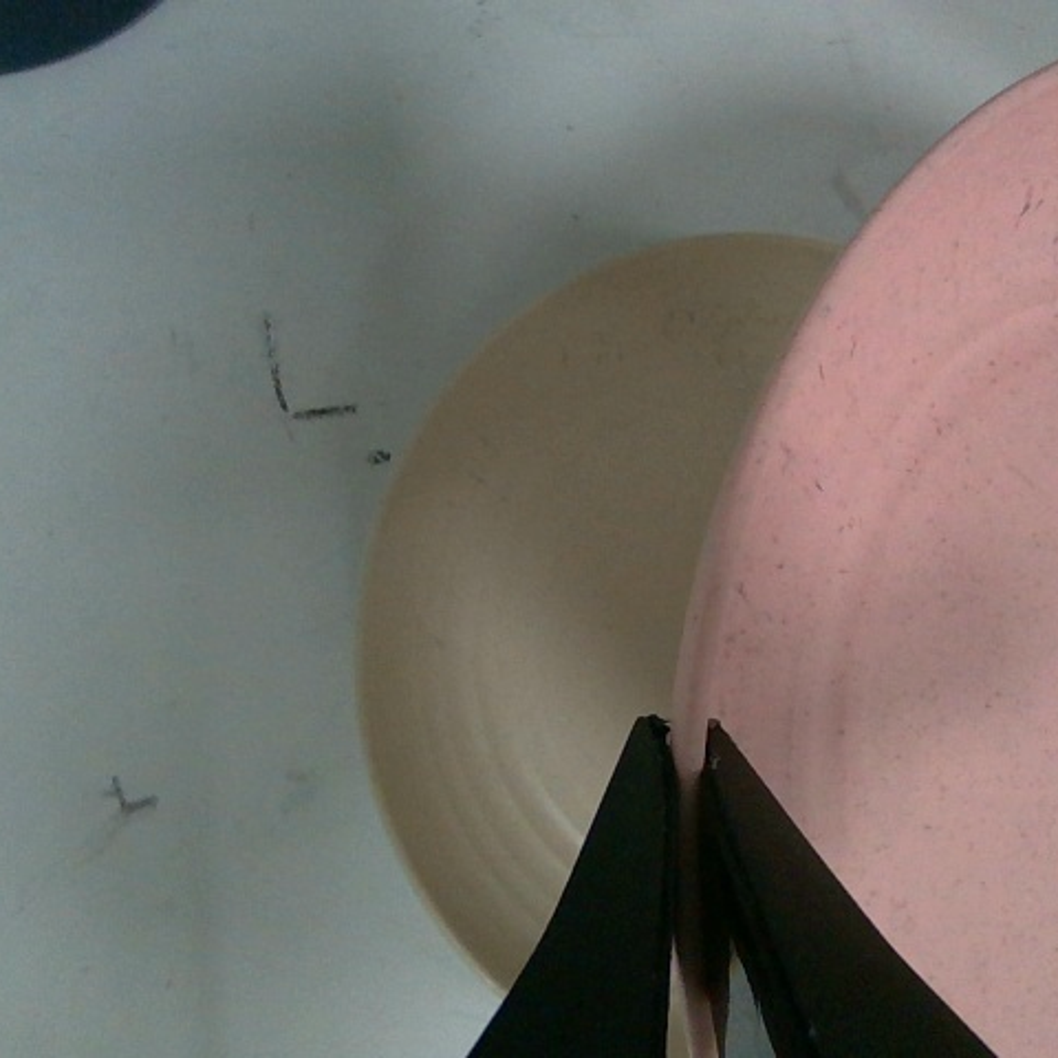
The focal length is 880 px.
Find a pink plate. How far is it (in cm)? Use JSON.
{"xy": [984, 638], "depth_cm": 13.6}
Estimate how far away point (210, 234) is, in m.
0.235
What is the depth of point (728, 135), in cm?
27.1
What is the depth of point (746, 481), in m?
0.101
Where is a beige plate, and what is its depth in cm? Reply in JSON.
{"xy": [547, 508], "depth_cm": 22.9}
